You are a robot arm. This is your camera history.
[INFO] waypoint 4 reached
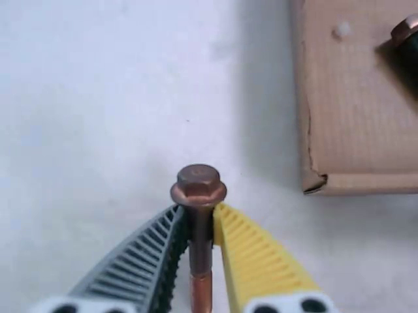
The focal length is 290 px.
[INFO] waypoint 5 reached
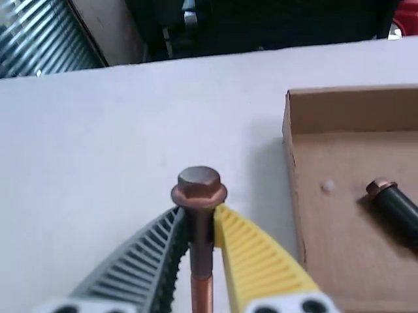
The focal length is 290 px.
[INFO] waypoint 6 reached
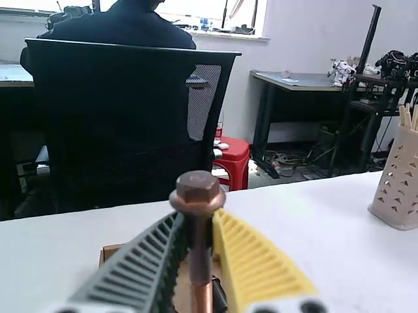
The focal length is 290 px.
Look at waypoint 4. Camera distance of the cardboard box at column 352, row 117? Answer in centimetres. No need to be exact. 19
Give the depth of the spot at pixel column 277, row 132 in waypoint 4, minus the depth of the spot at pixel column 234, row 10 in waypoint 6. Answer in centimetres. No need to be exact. -190
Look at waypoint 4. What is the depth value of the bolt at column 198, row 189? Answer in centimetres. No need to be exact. 12
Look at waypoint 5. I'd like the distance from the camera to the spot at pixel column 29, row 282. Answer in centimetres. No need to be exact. 21
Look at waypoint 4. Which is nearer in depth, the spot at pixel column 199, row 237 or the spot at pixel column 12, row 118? spot at pixel column 199, row 237
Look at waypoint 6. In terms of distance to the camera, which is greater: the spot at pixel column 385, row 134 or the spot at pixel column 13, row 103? spot at pixel column 385, row 134
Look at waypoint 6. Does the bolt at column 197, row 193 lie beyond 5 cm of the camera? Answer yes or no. Yes.
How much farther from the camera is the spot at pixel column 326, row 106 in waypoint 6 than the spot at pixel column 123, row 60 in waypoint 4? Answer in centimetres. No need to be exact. 222
